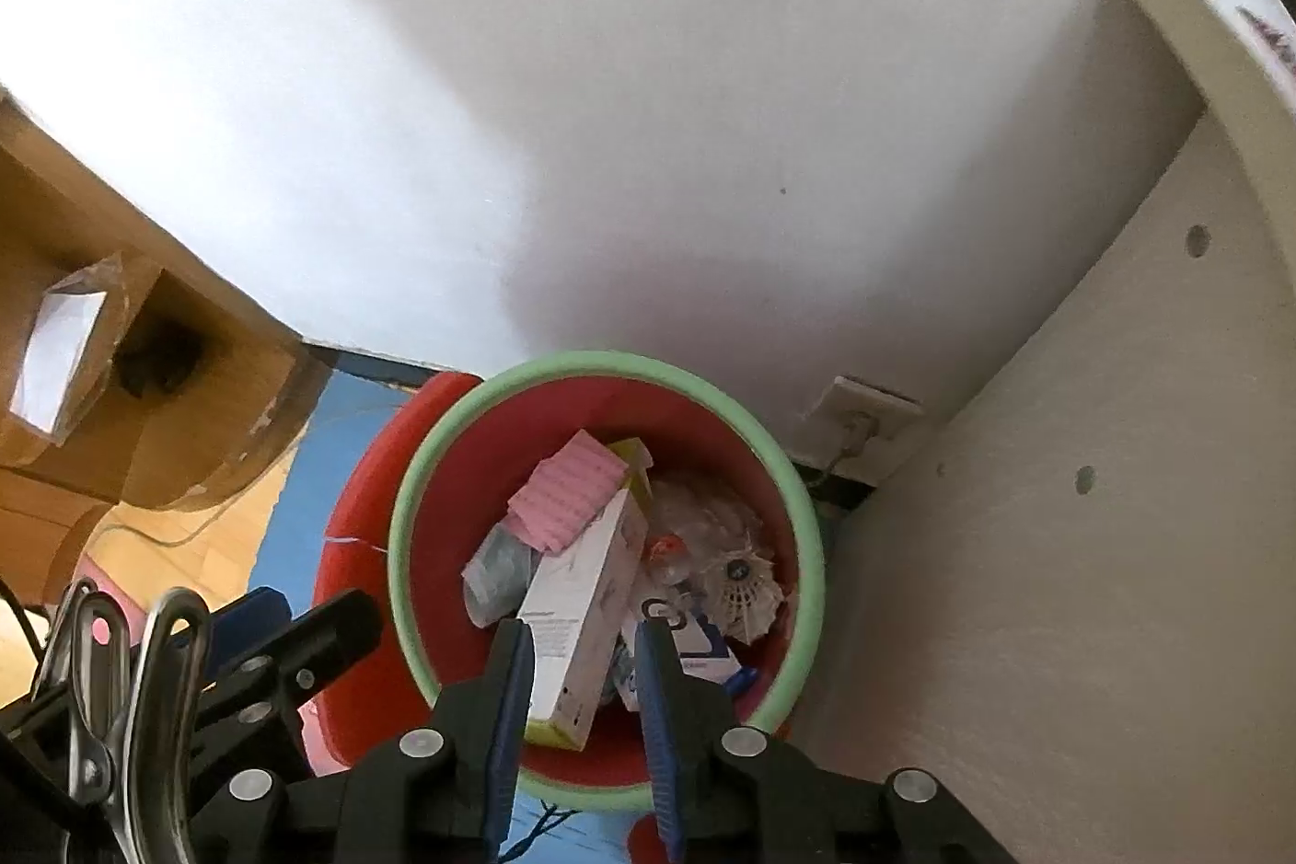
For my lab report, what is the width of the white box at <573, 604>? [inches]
approximately 2.3 inches
